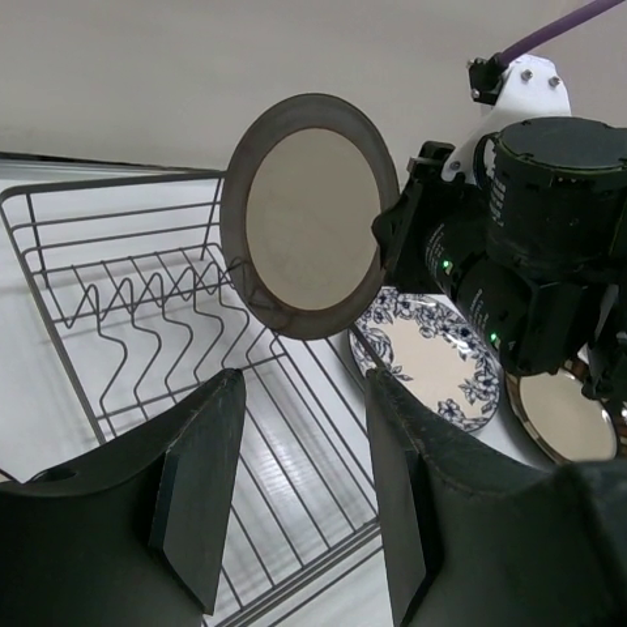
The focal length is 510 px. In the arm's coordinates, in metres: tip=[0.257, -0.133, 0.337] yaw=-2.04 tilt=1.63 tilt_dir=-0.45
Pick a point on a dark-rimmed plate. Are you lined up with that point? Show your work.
Dark-rimmed plate: at (312, 216)
Where the gripper would land if lowered vertically: (149, 620)
Gap right in the image: about 0.058 m
Gap up in the image: about 0.300 m
Image right, in the arm's axes = (cos(yaw), sin(yaw)) = (cos(-2.04), sin(-2.04)) = (-0.452, -0.892)
Image up, in the arm's axes = (-sin(yaw), cos(yaw)) = (0.892, -0.452)
Move = gap right * image right + gap up * image up = 0.058 * (-0.452, -0.892) + 0.300 * (0.892, -0.452) = (0.241, -0.187) m
Target = tip + move = (0.257, -0.133) + (0.241, -0.187) = (0.498, -0.320) m
Length of the move = sqrt(0.241^2 + (-0.187)^2) = 0.305 m
Lined up (within 0.02 m)? 0.305 >= 0.02, so no
